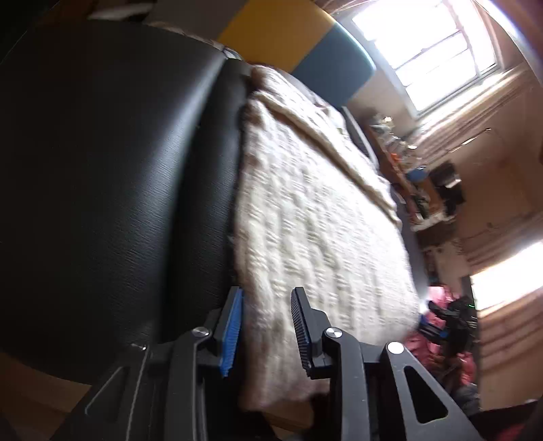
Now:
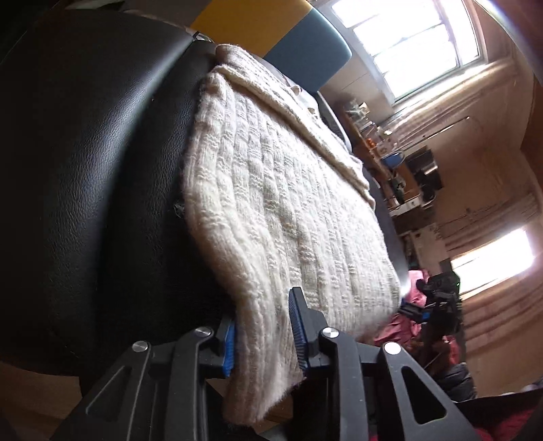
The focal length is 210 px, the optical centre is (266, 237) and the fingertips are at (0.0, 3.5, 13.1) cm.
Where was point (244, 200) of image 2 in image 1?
[289, 234]
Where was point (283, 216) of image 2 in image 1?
[323, 247]
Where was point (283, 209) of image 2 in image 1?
[322, 241]
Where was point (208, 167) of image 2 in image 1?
[259, 206]
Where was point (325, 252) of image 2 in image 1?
[356, 277]
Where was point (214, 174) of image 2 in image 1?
[264, 212]
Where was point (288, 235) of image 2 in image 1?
[327, 264]
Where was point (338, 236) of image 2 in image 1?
[368, 261]
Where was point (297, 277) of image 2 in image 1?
[333, 302]
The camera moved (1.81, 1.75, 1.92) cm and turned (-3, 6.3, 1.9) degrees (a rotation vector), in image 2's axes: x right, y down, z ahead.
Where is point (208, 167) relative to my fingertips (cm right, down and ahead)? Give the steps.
Same point in image 1: (259, 206)
Lens distortion: too large to triangulate
Estimated depth ≈ 13.6 cm
Right of the camera ≈ -4.0 cm
Down from the camera ≈ -4.8 cm
From the fingertips = (right, down, depth) − fingertips = (-4.0, -4.8, 13.6) − (0.0, 3.5, 13.1) = (-4.0, -8.3, 0.5) cm
Between the fingers? no
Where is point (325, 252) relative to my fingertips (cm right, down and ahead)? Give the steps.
Same point in image 1: (356, 277)
Lens distortion: too large to triangulate
Estimated depth ≈ 20.3 cm
Right of the camera ≈ 5.9 cm
Down from the camera ≈ 1.5 cm
From the fingertips = (right, down, depth) − fingertips = (5.9, 1.5, 20.3) − (0.0, 3.5, 13.1) = (5.9, -2.0, 7.2) cm
Between the fingers? no
